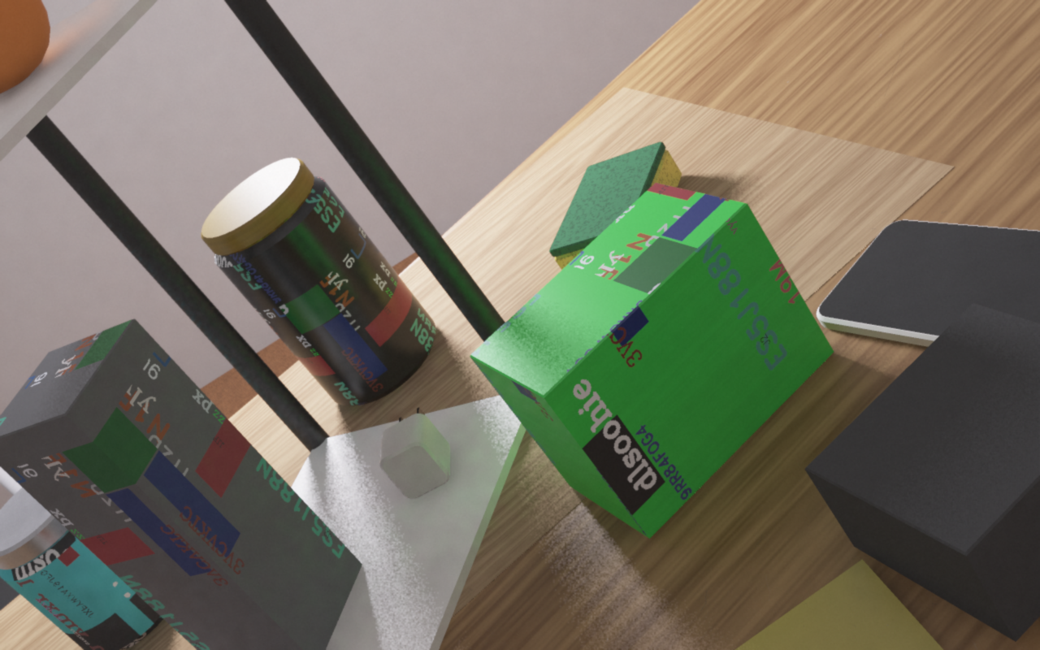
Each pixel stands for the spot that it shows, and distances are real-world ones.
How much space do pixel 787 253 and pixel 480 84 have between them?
2.479m

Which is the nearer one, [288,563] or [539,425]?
[539,425]

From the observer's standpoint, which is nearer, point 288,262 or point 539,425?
point 539,425

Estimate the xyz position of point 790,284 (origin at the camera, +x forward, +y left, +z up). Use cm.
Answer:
(61.6, -12.9, 1.9)

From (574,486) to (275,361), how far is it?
8.877 ft

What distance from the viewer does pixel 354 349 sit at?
0.835 meters

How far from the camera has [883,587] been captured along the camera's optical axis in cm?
50.8

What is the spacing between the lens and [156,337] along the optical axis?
3.339 m

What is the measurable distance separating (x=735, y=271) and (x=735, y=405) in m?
0.065

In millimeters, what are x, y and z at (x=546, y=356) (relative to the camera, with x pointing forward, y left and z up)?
(589, -12, -14)

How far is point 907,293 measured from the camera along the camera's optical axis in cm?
62.9

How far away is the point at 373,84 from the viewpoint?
3.099 meters

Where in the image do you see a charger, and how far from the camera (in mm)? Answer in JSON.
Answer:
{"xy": [415, 456], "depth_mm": 720}

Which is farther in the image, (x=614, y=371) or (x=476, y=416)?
(x=476, y=416)

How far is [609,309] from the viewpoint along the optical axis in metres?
0.589

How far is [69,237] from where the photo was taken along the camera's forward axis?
318.0 cm

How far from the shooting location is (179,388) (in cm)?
64.0

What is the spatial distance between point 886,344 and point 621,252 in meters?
0.135
